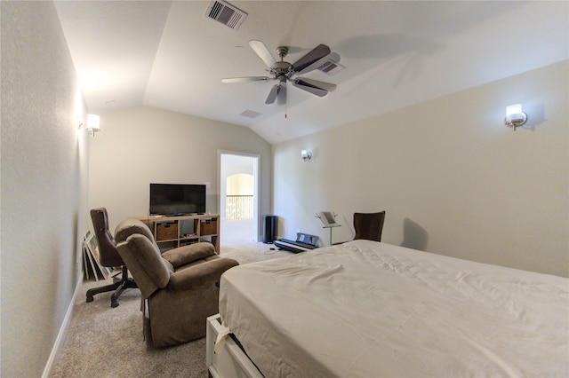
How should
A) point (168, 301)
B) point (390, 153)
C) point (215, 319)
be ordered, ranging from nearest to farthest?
point (215, 319)
point (168, 301)
point (390, 153)

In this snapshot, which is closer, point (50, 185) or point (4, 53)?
point (4, 53)

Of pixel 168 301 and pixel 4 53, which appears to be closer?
pixel 4 53

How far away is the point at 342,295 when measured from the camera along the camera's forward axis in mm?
1155

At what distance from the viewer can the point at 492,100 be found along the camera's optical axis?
2562mm

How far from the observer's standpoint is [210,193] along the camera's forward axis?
500cm

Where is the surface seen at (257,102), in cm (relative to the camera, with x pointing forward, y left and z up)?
(406, 48, 154)

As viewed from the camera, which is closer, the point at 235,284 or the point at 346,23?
the point at 235,284

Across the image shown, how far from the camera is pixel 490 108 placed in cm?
259

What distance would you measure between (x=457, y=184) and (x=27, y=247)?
3.87 metres

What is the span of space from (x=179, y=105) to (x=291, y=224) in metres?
3.37

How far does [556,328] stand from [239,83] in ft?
12.0

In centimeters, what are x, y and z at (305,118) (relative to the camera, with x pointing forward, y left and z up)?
(450, -41, 140)

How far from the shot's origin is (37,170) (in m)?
1.30

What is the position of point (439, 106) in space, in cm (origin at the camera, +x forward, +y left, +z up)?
(300, -204, 109)

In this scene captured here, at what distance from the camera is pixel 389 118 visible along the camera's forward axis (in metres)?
3.55

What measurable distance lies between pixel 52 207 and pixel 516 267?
13.9ft

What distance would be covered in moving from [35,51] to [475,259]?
4162mm

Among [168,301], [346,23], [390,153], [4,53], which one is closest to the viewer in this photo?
[4,53]

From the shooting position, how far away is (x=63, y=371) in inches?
61.2

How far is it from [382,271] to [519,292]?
672 millimetres

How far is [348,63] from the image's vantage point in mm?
2846

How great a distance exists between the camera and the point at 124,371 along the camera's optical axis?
1.56 metres
